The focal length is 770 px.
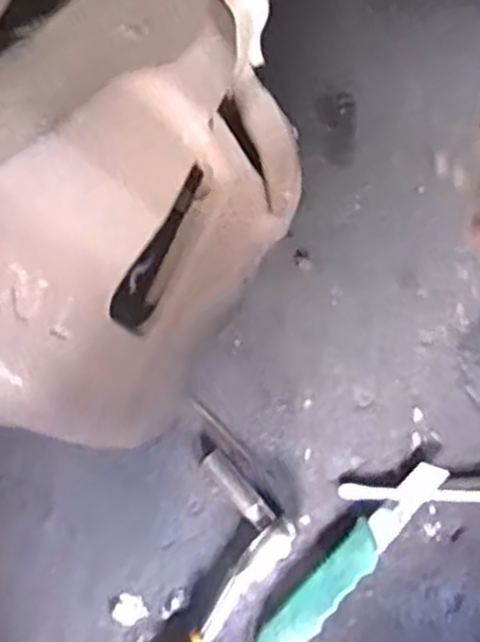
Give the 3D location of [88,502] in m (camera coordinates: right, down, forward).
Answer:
(-0.109, 0.125, 0.617)

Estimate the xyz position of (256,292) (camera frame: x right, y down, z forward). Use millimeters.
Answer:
(14, -26, 624)

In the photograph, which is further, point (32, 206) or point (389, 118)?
point (389, 118)

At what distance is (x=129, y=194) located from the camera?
169mm

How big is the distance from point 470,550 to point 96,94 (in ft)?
1.681

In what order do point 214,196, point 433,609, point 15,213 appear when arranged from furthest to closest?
point 433,609
point 214,196
point 15,213

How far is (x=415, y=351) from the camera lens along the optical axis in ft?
1.987

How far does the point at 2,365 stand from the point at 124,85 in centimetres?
6.2

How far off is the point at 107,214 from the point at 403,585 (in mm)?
491

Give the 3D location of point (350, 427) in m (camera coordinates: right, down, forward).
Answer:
(0.084, 0.074, 0.605)

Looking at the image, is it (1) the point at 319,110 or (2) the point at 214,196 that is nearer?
(2) the point at 214,196

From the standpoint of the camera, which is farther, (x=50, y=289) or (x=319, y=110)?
(x=319, y=110)

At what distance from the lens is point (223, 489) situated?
601 mm

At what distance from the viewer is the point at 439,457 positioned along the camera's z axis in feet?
1.947

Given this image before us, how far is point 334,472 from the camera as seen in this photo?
0.601 metres

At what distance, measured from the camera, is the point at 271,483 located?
606 mm

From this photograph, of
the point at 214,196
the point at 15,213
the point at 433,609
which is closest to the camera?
the point at 15,213

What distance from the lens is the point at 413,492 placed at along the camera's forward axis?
1.917 ft

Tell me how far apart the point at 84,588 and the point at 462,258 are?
369 millimetres

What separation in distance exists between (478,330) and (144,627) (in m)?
0.319

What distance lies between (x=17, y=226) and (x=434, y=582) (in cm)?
50.7

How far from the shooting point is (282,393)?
0.615m

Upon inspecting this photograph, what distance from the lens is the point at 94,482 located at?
616 millimetres
